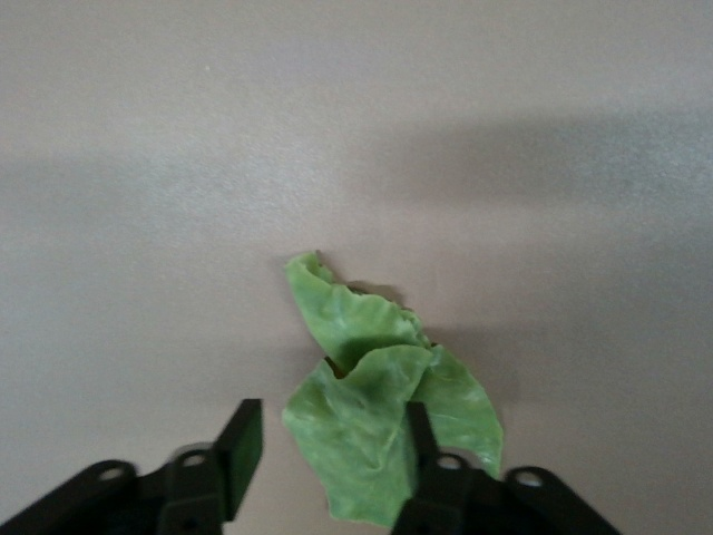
### Can the camera see the lettuce right now?
Yes.

